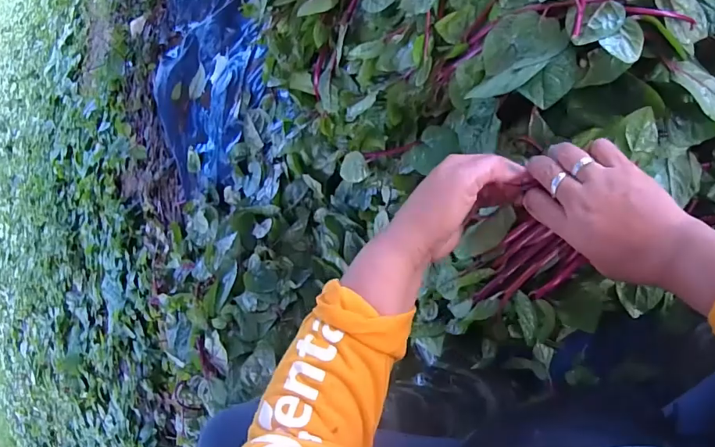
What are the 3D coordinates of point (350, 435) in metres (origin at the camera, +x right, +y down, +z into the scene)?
(-0.012, 0.170, 0.363)

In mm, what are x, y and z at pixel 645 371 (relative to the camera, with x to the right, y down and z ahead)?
(406, 216, 575)

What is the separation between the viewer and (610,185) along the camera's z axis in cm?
32.9

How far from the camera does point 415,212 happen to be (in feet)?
1.255

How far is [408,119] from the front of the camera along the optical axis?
64.5 centimetres

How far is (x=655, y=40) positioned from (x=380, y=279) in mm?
381

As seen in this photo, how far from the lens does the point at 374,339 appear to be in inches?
14.72

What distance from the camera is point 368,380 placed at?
1.227 ft

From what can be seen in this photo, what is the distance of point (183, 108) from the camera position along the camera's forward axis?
1.380 m

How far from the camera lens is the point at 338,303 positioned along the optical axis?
1.239 ft

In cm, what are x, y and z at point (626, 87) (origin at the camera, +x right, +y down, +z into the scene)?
(27.1, -14.8, 42.7)

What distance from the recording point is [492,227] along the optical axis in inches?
17.38

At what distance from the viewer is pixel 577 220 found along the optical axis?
343mm
